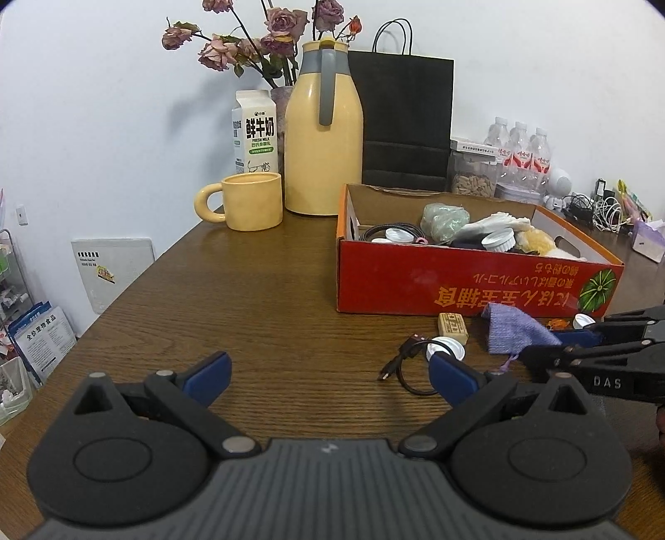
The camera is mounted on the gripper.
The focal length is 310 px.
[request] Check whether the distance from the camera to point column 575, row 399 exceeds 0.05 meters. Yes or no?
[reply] Yes
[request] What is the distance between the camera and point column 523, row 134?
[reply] 62.3 centimeters
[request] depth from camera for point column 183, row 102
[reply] 66.0 centimeters
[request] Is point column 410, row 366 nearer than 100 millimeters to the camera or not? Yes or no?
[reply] No
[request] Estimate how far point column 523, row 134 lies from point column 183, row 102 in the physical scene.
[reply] 89.0 centimeters
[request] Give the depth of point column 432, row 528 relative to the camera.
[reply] 3.5 centimeters
